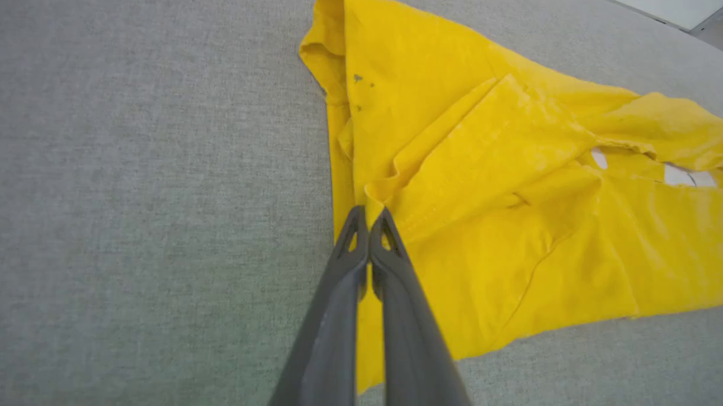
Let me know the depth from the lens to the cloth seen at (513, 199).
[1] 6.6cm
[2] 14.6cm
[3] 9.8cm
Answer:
[2]
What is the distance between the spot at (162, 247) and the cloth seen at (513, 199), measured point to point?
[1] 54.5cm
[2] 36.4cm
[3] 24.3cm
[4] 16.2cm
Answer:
[4]
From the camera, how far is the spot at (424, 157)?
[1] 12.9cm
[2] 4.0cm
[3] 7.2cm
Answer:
[1]
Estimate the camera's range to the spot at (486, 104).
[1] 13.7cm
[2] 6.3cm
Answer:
[1]
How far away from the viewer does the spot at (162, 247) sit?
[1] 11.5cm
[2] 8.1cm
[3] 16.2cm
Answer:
[1]
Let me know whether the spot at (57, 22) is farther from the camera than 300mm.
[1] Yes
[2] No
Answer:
[2]
